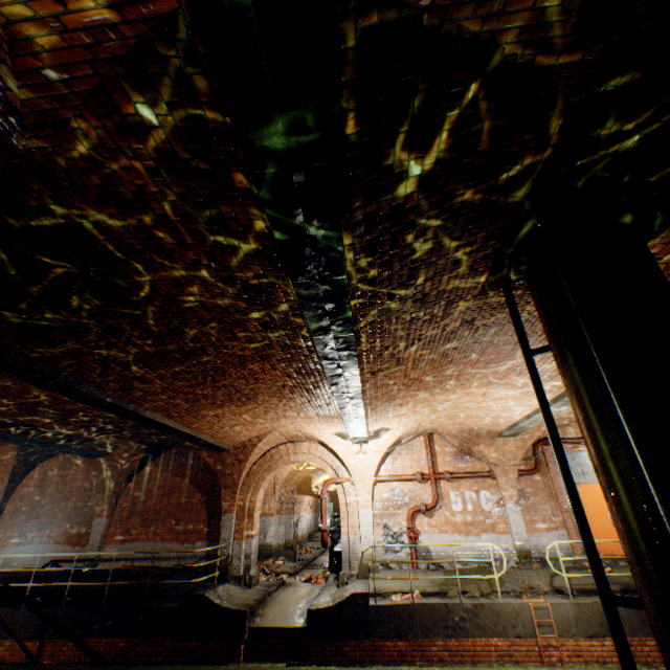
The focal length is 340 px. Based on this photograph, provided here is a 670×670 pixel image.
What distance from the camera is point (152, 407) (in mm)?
7762

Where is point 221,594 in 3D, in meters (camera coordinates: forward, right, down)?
(9.92, -3.36, 7.67)

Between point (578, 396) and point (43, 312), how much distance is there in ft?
20.3

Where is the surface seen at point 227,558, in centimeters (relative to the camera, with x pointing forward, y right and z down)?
(1163, -373, 776)

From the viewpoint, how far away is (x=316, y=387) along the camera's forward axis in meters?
7.03

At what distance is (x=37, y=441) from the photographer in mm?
10219

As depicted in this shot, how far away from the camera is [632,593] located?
29.9ft

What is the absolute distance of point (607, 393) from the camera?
266cm

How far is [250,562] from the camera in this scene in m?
11.7

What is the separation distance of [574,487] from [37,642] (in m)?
14.3

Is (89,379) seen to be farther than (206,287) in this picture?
Yes

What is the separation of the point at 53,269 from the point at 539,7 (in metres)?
4.86

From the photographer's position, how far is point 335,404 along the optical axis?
795 centimetres

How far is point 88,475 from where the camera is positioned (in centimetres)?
1367

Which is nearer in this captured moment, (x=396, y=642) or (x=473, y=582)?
(x=396, y=642)

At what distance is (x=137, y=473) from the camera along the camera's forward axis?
13492 mm

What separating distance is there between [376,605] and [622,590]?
22.2 ft

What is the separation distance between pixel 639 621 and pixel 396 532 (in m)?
6.32

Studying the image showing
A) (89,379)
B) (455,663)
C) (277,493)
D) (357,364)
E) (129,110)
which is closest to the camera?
(129,110)

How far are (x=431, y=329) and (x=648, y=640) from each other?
10.0 metres

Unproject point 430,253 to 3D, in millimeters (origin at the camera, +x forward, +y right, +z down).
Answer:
(3598, 1029, -871)

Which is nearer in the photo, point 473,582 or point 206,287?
point 206,287

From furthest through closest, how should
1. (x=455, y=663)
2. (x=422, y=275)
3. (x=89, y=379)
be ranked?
(x=455, y=663), (x=89, y=379), (x=422, y=275)
